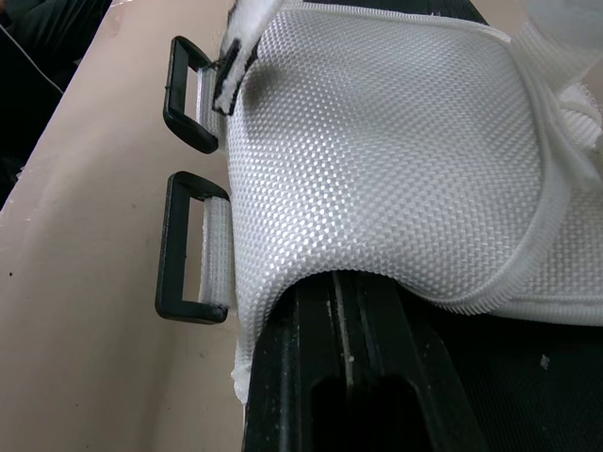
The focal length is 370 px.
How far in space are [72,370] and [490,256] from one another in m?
0.142

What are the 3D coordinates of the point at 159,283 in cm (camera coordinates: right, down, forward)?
(-2.9, 1.1, 7.6)

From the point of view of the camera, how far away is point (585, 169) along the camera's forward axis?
77 millimetres

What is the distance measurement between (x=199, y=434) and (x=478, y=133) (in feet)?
0.364

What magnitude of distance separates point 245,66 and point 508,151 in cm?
5.9

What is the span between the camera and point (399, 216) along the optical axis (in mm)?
65

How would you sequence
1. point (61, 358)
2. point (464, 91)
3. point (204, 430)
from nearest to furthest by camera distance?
point (464, 91), point (204, 430), point (61, 358)

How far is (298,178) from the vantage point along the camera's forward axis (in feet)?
0.233

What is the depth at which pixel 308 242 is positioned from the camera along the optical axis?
64mm

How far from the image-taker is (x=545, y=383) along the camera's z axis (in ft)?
0.270

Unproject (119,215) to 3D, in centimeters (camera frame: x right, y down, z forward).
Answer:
(-9.0, -0.7, 17.9)

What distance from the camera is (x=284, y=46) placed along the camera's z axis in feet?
0.289

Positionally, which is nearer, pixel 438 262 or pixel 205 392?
pixel 438 262

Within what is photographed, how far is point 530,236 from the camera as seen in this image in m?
0.070

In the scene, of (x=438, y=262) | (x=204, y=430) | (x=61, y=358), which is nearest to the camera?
(x=438, y=262)

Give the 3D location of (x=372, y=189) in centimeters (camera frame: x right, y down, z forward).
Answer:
(1.3, -0.7, 6.6)

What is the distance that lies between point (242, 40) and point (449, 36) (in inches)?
2.27

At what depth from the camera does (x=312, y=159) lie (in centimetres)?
7.2

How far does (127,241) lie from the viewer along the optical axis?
0.544 feet

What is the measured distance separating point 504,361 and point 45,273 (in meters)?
0.183

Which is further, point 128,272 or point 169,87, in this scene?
point 128,272

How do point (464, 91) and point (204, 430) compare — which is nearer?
point (464, 91)

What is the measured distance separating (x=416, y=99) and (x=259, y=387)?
0.067 m
